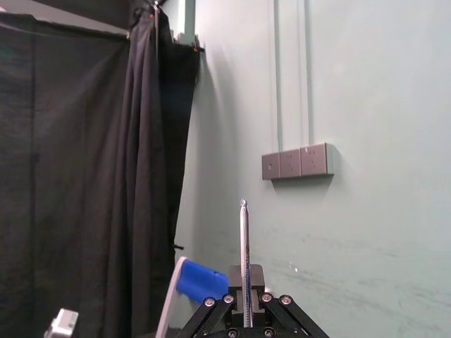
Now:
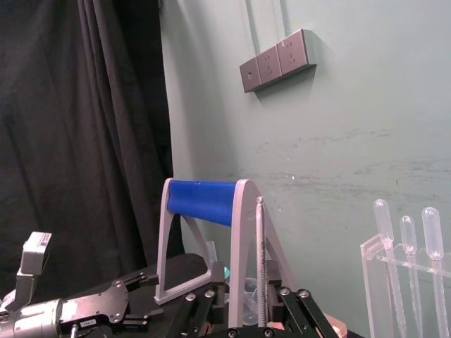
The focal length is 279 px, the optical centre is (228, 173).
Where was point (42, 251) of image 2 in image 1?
[69, 333]
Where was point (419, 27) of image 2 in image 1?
[428, 171]
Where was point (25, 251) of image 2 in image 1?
[54, 331]
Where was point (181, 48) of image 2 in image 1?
[207, 121]
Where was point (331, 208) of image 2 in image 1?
[331, 310]
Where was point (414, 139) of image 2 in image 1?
[419, 266]
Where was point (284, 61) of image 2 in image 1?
[305, 164]
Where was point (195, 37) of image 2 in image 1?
[223, 117]
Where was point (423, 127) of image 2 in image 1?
[428, 258]
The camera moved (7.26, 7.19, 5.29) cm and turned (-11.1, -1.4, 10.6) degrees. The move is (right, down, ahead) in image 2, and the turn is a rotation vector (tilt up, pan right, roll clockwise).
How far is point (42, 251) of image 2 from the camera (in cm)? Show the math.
In image 1: (69, 333)
Lens distortion: small
Without the rotation = (69, 333) rotated by (11.1, 1.4, -10.6) degrees = (116, 289)
Disparity in x = 116 − 42 = 74 px
Pixels from centre = 116 − 228 = -112 px
Depth = (focal length × move right − pixels from centre × move ahead) / disparity = (279 × 7.26 − (-112) × 5.29) / 74 = (2025.54 − (-592.48)) / 74 = 2618.02 / 74 = 35.4 cm
